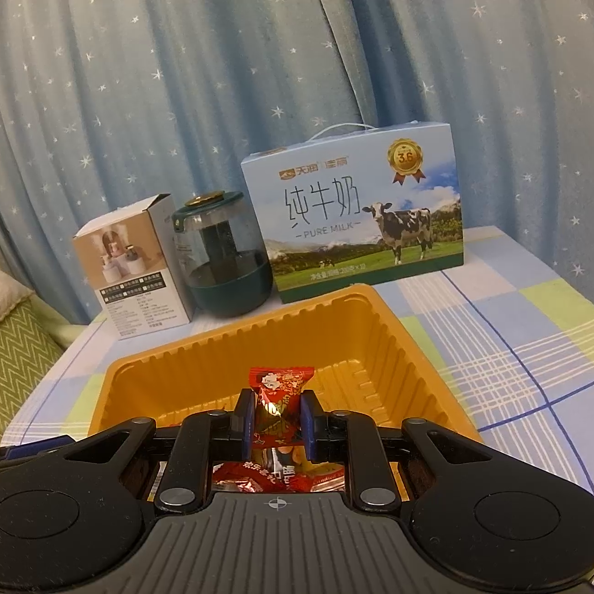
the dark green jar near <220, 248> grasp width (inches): 4.5
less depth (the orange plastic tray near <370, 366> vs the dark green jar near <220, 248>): orange plastic tray
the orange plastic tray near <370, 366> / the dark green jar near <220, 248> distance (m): 0.245
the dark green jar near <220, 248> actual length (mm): 170
